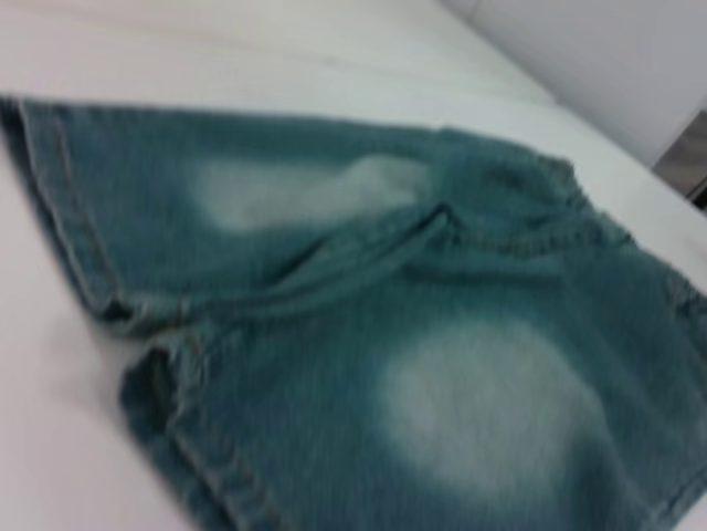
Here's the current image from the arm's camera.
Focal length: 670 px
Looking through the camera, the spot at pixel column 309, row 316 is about 32 centimeters away.
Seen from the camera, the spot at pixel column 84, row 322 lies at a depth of 26 centimeters.
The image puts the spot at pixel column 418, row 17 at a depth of 96 centimeters.
